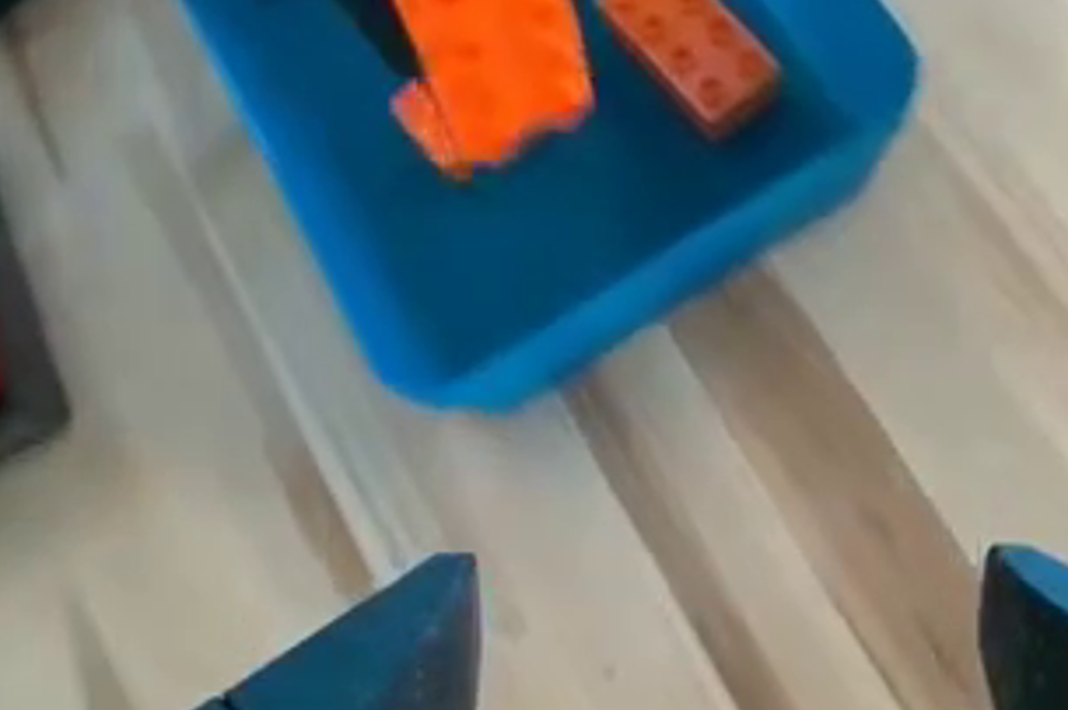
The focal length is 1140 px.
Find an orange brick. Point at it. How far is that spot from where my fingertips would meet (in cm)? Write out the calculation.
Where the fingertips would meet: at (748, 596), depth ≈ 10.9 cm
Orange brick: at (677, 29), depth ≈ 39.3 cm
Forward = object depth − fingertip depth = 39.3 − 10.9 = 28.4 cm
Right of the fingertips ≈ 0.3 cm
Down from the fingertips ≈ -14.8 cm
Distance = √(forward² + right² + down²) = √(28.4² + 0.3² + (-14.8)²) = 32.0 cm
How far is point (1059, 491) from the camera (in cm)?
36.3
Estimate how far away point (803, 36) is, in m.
0.399
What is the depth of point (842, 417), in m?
0.379
